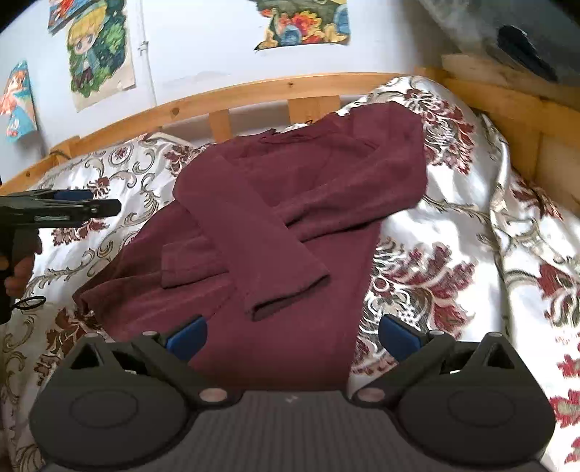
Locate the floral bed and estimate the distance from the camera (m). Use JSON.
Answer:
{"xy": [452, 254], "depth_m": 0.214}

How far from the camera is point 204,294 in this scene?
26.4 cm

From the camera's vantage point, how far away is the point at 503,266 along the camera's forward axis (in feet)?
0.569

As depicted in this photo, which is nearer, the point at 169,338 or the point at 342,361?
the point at 169,338

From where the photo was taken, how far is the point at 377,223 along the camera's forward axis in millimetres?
289

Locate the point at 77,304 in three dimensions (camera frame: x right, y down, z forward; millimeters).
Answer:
(-295, 71, 275)

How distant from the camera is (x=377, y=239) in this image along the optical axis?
27.1cm

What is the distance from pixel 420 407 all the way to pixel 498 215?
28.9 cm

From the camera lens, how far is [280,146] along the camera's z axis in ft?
1.487

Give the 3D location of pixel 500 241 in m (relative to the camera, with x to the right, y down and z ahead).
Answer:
(0.202, -0.010, 0.205)

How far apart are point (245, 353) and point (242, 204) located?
21.2 centimetres

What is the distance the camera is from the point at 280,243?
0.967 feet

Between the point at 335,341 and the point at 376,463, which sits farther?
the point at 335,341

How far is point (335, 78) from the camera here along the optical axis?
1.604 feet

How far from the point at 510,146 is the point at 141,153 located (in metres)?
0.747

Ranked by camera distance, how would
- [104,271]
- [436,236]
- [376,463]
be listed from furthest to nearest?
[104,271], [436,236], [376,463]

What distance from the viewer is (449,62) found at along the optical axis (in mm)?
418

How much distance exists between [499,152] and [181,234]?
0.468 m
